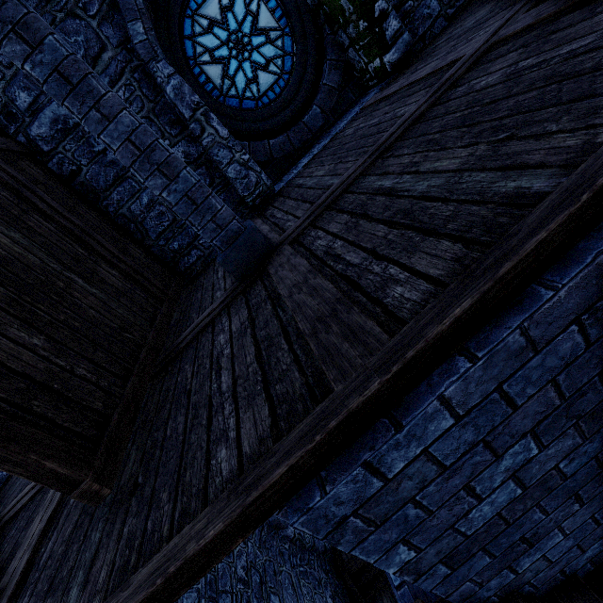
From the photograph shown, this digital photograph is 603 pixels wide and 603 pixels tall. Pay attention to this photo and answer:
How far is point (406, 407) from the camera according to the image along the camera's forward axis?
1139 millimetres

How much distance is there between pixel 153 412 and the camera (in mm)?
2580

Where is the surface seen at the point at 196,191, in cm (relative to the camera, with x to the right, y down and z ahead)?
(-99, -103, 284)

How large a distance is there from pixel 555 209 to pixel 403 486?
47.1 inches

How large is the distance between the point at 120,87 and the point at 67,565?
572 cm

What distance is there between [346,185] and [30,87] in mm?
4912

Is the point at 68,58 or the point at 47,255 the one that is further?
the point at 47,255

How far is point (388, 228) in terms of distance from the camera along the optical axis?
1890 mm

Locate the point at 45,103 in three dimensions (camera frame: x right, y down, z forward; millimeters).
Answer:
(-3752, -2909, 4422)

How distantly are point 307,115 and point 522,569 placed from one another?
22.9 ft

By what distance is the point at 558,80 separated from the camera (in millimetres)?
1702

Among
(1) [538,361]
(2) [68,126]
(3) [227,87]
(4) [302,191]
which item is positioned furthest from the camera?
(3) [227,87]

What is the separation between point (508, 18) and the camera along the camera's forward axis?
2.94 meters

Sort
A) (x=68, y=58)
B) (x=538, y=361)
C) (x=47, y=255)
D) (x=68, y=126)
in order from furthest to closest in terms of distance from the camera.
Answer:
(x=68, y=126), (x=47, y=255), (x=68, y=58), (x=538, y=361)

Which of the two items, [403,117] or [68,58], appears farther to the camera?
[403,117]

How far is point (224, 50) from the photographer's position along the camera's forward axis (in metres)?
5.62

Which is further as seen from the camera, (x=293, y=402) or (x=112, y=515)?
(x=112, y=515)

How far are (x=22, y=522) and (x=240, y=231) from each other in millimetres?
3654

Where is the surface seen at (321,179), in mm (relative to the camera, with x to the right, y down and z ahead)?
(267, -1605, 3967)

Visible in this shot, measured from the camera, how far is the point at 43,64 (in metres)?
2.28

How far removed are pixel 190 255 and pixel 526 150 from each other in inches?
208

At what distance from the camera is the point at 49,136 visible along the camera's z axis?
15.0 ft

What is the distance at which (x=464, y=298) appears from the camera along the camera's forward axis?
1.09 m
